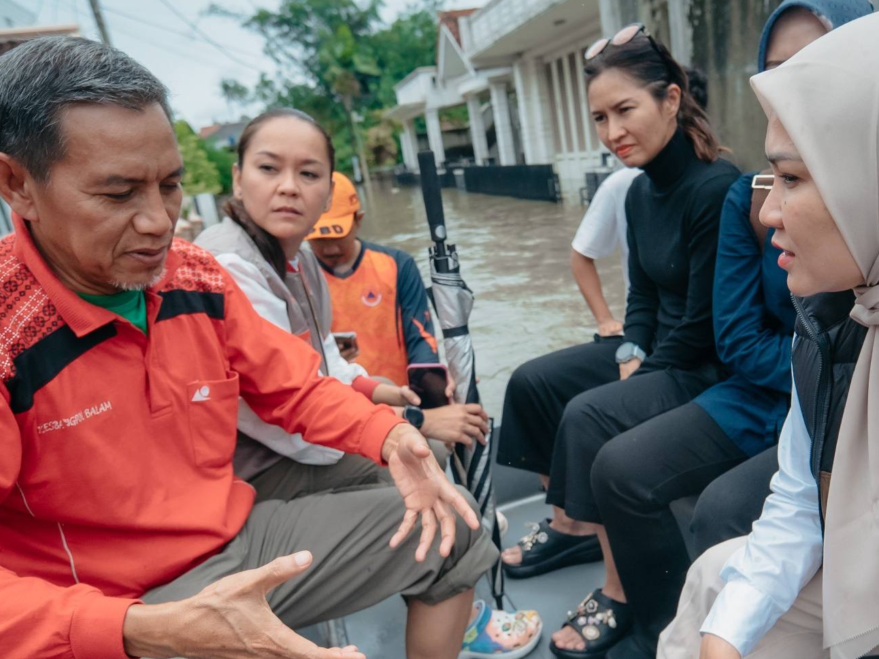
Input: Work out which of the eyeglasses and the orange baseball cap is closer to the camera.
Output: the eyeglasses
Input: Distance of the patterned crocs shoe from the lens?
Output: 1.82m
